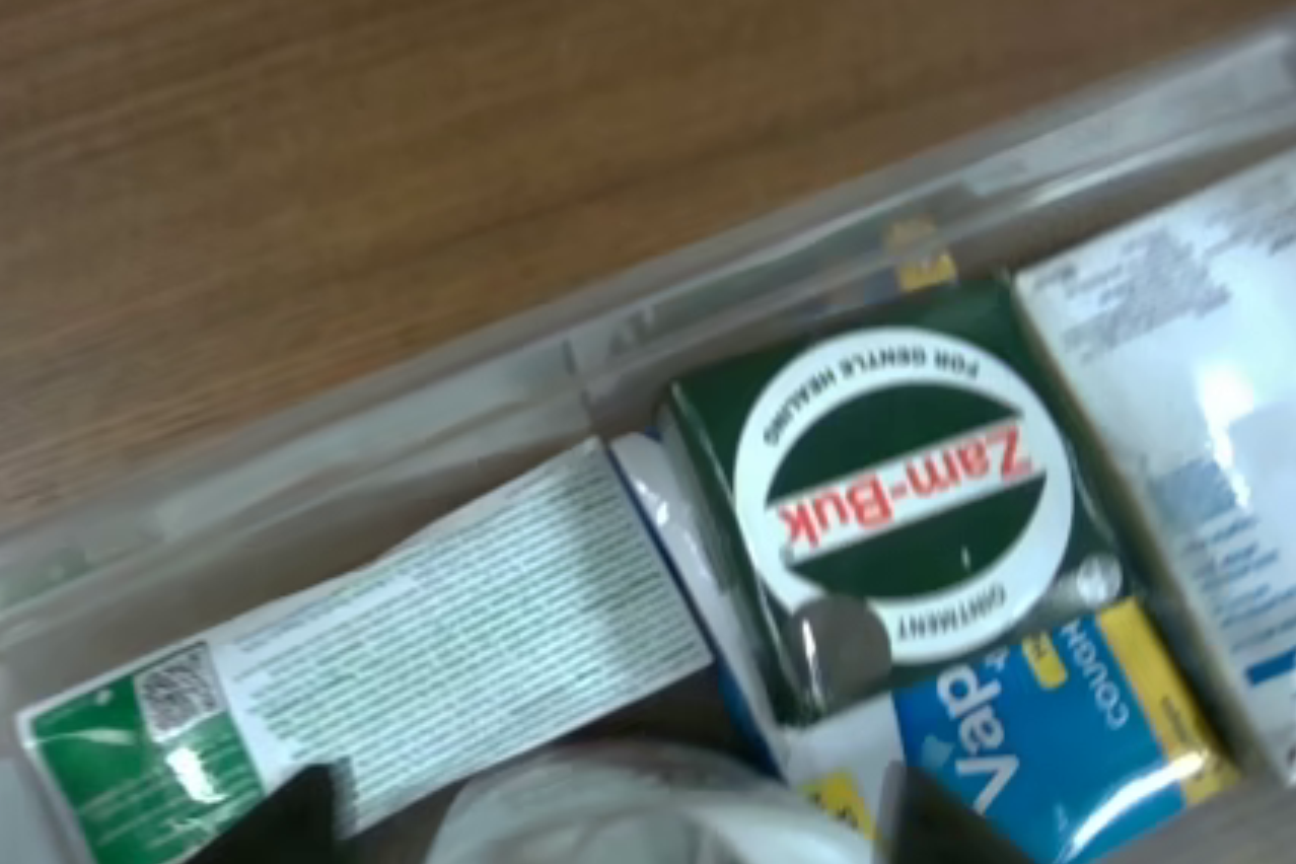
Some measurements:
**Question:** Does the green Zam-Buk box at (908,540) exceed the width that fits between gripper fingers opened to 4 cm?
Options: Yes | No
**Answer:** Yes

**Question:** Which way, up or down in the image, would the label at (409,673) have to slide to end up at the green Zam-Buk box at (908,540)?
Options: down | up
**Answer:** up

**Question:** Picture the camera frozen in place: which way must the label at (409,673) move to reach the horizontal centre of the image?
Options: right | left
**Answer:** right

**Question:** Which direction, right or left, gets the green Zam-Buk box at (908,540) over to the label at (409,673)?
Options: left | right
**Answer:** left

